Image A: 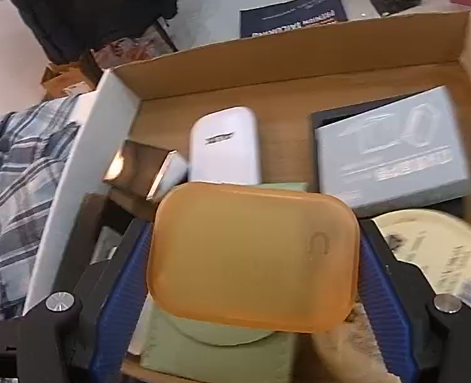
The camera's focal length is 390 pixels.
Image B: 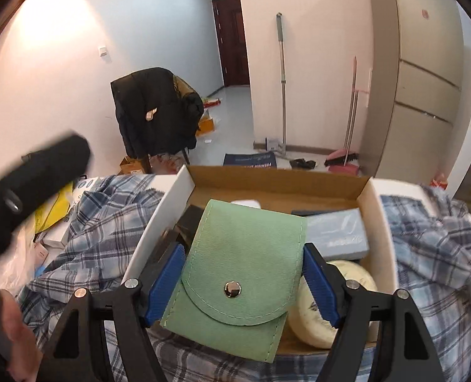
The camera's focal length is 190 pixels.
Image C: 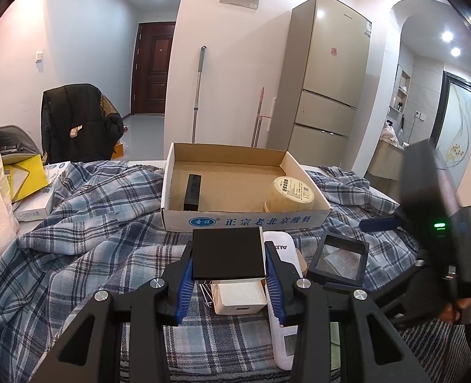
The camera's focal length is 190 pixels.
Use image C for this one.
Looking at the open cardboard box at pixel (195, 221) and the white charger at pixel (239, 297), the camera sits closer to the white charger.
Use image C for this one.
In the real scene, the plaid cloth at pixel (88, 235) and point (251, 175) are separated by 11.7 inches, point to point.
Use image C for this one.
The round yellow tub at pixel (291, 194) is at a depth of 10.3 inches.
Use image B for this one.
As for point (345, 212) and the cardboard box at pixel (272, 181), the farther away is the cardboard box at pixel (272, 181).
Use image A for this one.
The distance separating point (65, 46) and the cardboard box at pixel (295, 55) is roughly 54.4 inches.
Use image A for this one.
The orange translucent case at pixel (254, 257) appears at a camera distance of 4.2 inches.
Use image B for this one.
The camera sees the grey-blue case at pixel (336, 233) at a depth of 6.1 inches.
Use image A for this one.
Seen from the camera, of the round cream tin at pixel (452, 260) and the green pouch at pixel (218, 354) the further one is the green pouch.
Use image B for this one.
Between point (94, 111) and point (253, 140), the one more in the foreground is point (94, 111).
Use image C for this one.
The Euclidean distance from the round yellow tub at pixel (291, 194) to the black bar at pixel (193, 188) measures 5.2 inches.
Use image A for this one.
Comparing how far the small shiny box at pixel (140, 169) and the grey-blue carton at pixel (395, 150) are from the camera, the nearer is the grey-blue carton.
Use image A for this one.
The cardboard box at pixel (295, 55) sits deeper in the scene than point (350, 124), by 1.7 inches.
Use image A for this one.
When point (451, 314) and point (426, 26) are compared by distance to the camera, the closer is point (451, 314).
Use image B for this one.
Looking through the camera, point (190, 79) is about 104.6 inches away.
